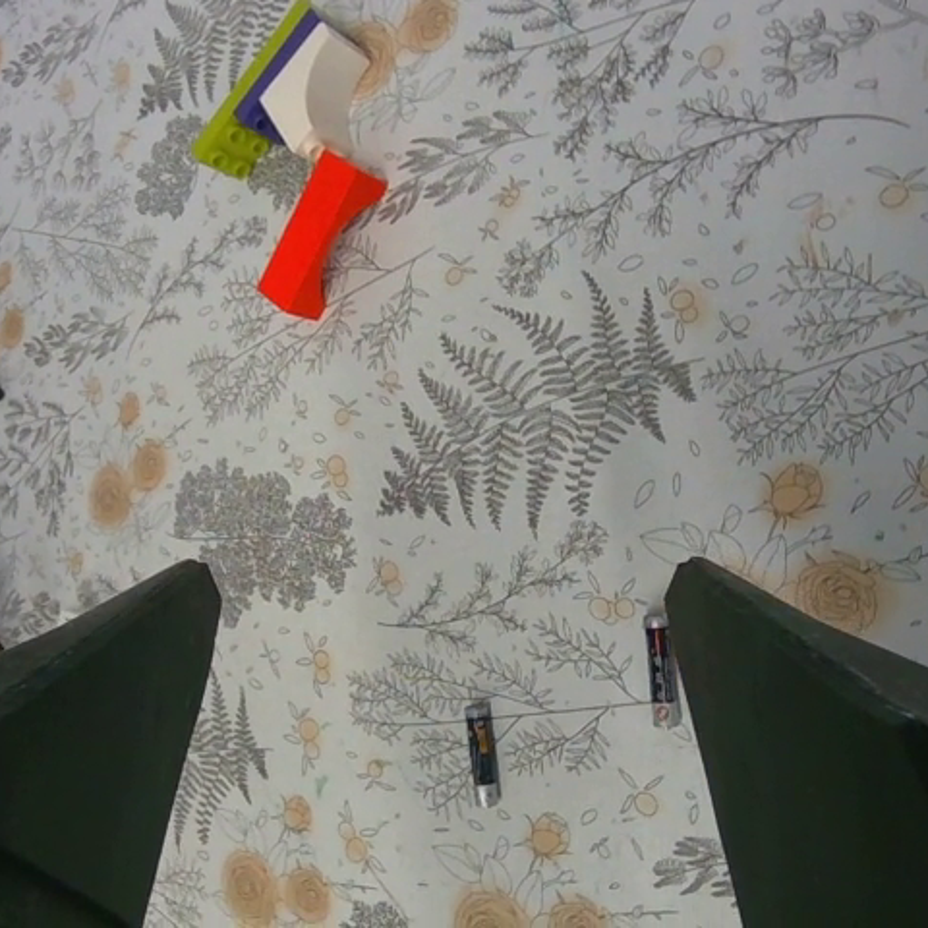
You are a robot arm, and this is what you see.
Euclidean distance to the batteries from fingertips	0.234 m
